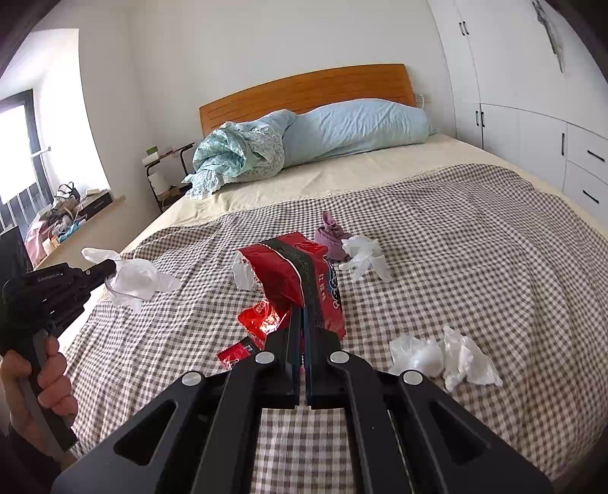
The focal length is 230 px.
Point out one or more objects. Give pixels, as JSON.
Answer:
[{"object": "snack bag", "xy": [292, 273]}]

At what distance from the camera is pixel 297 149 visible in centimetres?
111.1

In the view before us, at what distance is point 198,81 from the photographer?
146.8cm

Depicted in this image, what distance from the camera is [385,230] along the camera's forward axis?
1.565ft

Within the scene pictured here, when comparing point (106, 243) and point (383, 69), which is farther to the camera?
point (383, 69)

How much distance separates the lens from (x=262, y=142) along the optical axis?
0.958m

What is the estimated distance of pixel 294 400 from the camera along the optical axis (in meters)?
0.070

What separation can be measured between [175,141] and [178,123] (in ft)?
0.584

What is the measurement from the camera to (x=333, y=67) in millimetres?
1416

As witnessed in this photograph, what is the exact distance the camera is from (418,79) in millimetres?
1379

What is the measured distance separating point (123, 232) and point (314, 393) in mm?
1875

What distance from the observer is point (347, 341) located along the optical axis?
286mm

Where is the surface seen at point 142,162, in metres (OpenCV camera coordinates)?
(-1.306, -0.733, 1.483)

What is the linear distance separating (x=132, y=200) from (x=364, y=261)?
187.5 cm

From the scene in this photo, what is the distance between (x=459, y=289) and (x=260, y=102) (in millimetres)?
1829

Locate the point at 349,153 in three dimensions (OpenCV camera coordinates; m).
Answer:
(0.240, -0.506, 1.115)

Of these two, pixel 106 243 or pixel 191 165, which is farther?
pixel 191 165

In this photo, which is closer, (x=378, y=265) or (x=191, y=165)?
(x=378, y=265)
